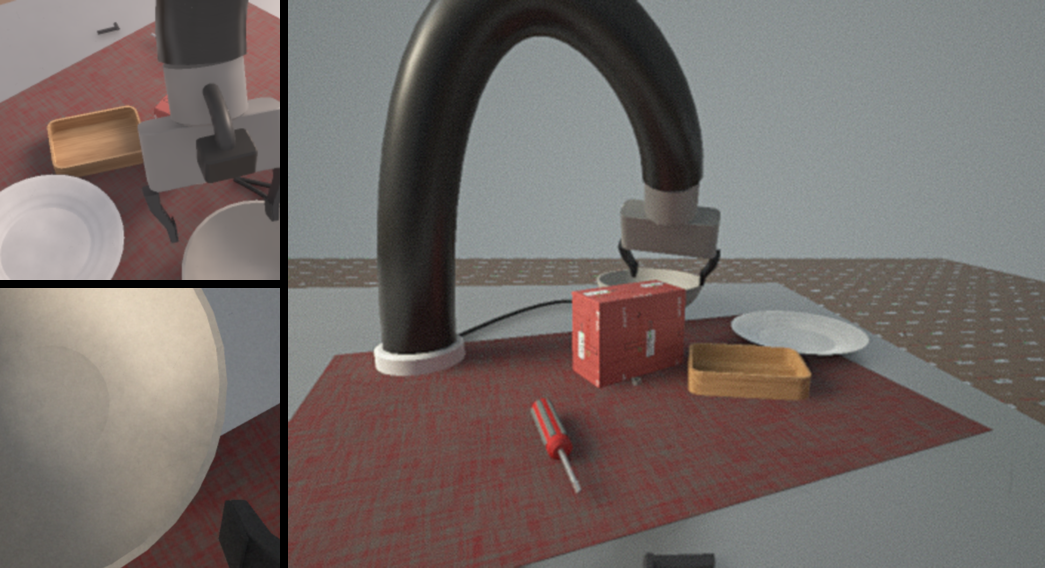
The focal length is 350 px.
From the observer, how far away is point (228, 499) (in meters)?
0.188

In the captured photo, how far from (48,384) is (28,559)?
0.093 m

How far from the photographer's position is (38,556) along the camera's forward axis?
0.498ft

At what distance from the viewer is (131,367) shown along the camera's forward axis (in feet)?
0.619

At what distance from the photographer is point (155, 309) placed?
0.561 feet

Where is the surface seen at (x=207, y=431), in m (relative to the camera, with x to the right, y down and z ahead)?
(0.027, 0.002, 0.143)

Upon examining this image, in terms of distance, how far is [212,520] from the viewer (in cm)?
18.7

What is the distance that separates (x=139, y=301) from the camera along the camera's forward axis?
6.88 inches

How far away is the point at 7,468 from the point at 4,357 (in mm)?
63

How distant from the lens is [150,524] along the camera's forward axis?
0.142 m

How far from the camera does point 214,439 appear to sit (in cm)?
13.8

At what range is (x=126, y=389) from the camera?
7.48 inches

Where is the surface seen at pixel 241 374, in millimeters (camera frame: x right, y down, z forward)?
(56, -29, 197)

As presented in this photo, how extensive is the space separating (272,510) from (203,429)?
2.81 inches

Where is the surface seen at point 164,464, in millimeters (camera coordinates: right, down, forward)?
(11, 17, 164)
